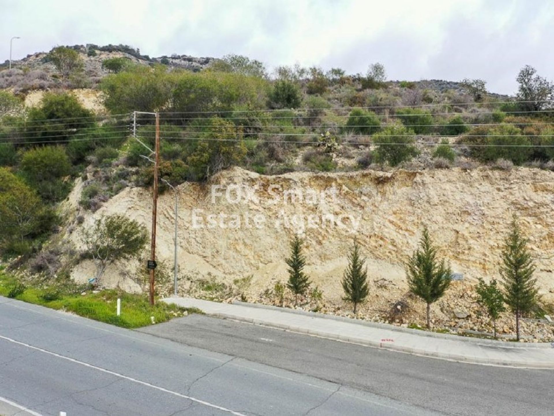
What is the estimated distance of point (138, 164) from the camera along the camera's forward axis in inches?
1195

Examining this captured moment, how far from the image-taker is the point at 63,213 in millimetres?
29609

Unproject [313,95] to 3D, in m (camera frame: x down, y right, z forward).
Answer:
(-12.40, 4.05, 45.09)

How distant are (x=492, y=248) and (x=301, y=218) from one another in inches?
384

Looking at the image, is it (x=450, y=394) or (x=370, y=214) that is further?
(x=370, y=214)

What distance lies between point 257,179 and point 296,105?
15899 mm

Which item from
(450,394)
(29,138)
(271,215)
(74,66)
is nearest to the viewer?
(450,394)

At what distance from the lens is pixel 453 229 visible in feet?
66.7

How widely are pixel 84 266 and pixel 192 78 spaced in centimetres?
1779

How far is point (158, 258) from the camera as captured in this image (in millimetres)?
24656

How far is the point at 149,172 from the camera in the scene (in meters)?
26.8

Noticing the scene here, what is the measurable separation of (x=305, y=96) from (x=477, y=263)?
96.0 ft

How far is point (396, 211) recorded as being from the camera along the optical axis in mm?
21703

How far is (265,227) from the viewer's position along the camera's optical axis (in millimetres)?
23844

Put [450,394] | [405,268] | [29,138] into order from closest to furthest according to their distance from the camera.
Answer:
[450,394]
[405,268]
[29,138]

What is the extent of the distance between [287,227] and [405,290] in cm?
739

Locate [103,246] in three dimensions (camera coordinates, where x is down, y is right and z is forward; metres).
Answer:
(2.13, -9.61, 22.67)

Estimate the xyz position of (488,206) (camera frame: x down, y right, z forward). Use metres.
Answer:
(-0.07, 10.50, 20.36)

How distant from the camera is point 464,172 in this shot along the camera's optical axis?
21672 mm

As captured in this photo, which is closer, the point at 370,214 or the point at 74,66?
the point at 370,214

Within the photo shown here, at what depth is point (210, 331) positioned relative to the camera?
16.0 meters

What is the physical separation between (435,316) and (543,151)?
11673 millimetres

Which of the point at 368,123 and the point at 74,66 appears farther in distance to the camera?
the point at 74,66
